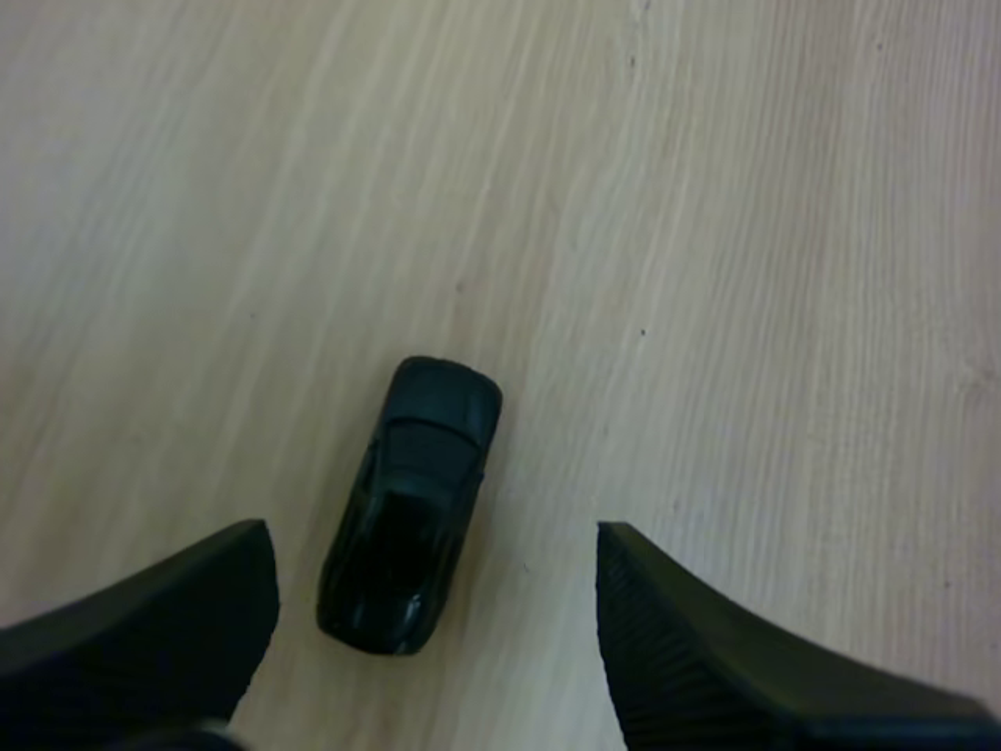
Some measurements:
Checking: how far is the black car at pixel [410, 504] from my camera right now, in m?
0.13
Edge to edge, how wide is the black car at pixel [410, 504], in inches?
1
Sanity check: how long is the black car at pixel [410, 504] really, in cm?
7
